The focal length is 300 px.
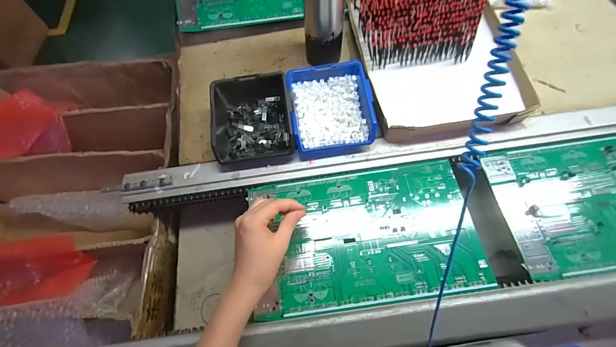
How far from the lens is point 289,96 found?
1.452ft

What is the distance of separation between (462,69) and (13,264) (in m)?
0.794

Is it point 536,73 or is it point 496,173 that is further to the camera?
point 536,73

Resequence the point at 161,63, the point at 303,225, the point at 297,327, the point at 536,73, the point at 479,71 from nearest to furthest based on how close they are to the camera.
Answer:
the point at 297,327
the point at 303,225
the point at 479,71
the point at 536,73
the point at 161,63

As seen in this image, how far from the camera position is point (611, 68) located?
20.56 inches

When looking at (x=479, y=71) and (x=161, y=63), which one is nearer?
(x=479, y=71)

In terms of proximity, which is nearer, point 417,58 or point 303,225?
point 303,225

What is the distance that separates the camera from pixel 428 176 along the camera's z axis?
439mm

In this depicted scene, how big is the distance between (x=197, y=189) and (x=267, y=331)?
0.745ft

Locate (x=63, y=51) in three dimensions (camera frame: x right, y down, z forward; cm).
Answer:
(-130.1, -64.9, 157.6)

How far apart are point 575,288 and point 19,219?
3.330ft

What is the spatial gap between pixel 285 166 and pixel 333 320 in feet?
0.720

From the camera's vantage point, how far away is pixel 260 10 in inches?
21.21

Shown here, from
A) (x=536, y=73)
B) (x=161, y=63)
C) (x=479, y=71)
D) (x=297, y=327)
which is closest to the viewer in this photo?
(x=297, y=327)

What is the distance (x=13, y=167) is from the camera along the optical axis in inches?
21.15

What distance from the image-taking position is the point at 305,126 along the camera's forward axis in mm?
457

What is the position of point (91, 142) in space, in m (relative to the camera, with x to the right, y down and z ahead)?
(-0.426, -0.062, 0.581)

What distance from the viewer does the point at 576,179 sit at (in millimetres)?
422

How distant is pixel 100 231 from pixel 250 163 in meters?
0.399

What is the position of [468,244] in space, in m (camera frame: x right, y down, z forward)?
(0.213, 0.094, 0.393)

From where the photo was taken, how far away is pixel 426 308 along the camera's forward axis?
14.06 inches

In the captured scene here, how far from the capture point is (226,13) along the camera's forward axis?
53.1 cm

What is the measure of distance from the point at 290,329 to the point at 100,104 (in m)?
0.694
